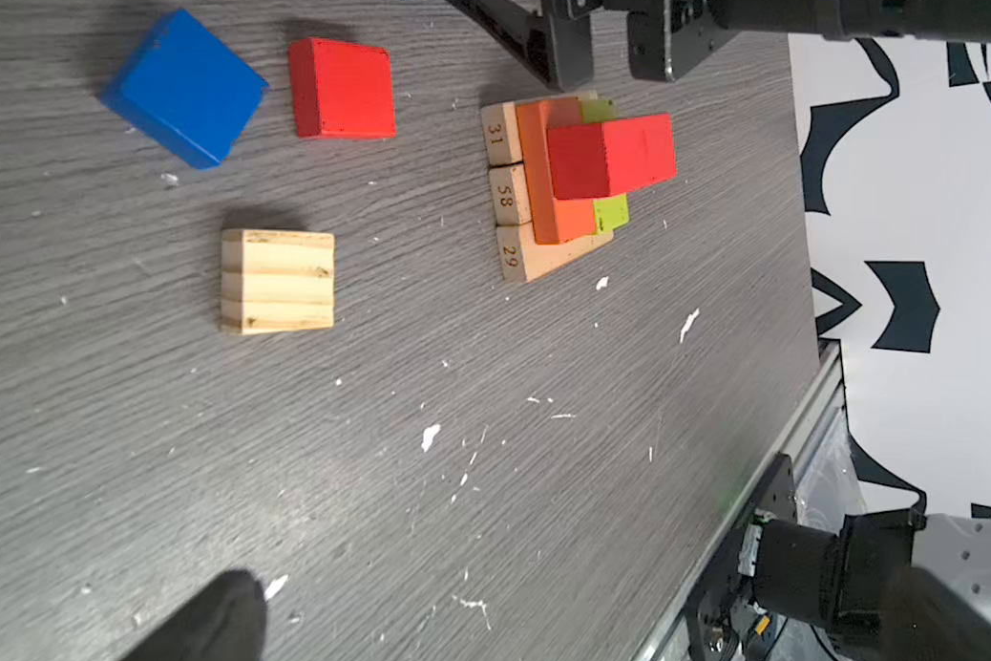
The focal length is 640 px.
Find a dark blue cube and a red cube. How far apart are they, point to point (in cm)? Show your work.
Dark blue cube: at (183, 91), depth: about 17.4 cm
Red cube: at (336, 71), depth: about 21.1 cm
Gap across the image: about 3.2 cm
Depth gap = 21.1 - 17.4 = 3.7 cm
Total distance = sqrt(gap across the image^2 + depth gap^2) = sqrt(3.2^2 + 3.7^2) = 4.9 cm
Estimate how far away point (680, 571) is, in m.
0.43
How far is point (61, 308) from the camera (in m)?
0.16
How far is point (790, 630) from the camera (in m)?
0.53
